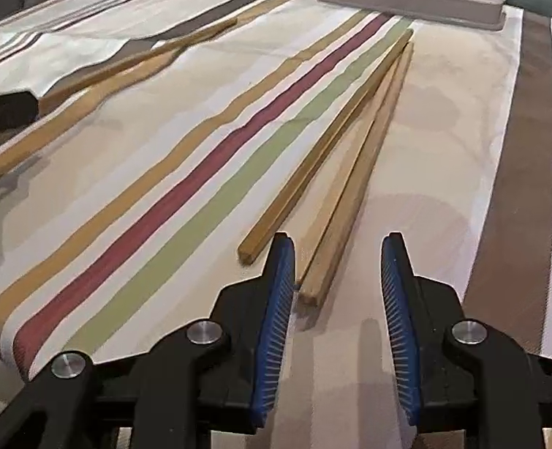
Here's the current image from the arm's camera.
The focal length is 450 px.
What's the camera depth reading for the point at (x=182, y=376) (mm)? Answer: ~74 mm
need distance the point at (x=342, y=45) to the point at (x=259, y=28)
Report lengths in mm. Answer: ~82 mm
What is the distance between the point at (x=311, y=193) and the point at (x=472, y=186), measured point to point (mm)? Answer: ~73 mm
Report the point-to-point distance between the point at (x=182, y=376) and the point at (x=311, y=391). Report lengths in mm. Answer: ~66 mm
Work out how far the point at (x=51, y=126) is from the camera's viewpoint. Report lengths in mm. Answer: ~255 mm
Find the distance between the point at (x=311, y=391) and the camera. Report lengths in mm. Answer: ~130 mm
